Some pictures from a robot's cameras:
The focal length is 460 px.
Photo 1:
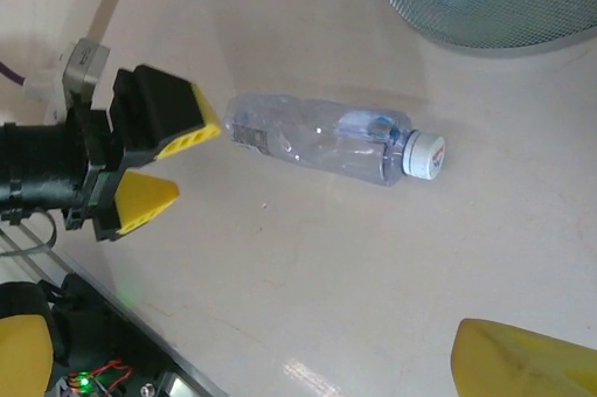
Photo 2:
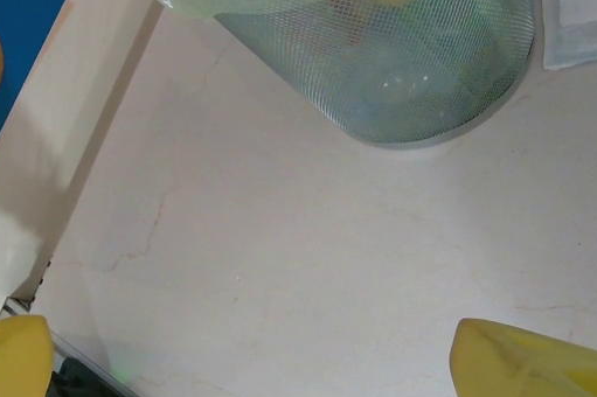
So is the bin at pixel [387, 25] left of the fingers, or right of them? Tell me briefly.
Easy: right.
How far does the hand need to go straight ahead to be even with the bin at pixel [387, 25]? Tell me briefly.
22.7 centimetres more.
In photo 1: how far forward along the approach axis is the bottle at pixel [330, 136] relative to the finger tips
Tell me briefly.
25.7 centimetres more.
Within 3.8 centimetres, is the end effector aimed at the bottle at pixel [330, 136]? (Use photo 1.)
no
